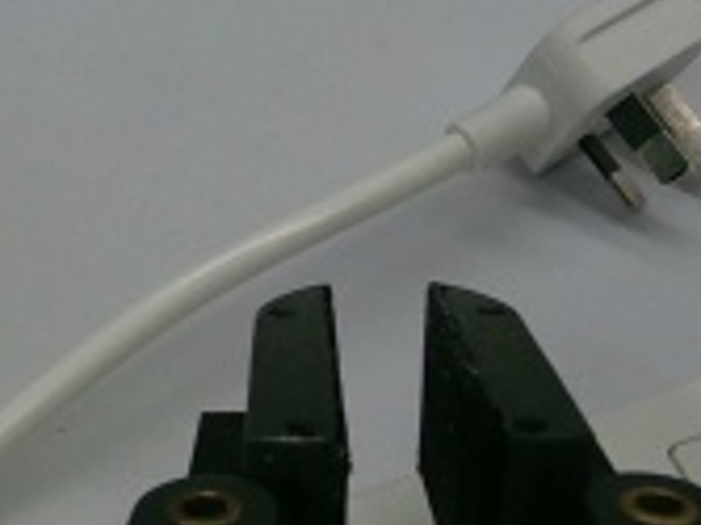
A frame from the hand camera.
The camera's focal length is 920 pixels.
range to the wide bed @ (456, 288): No wide bed in view
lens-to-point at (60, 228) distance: 19.6 centimetres
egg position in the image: Egg not found
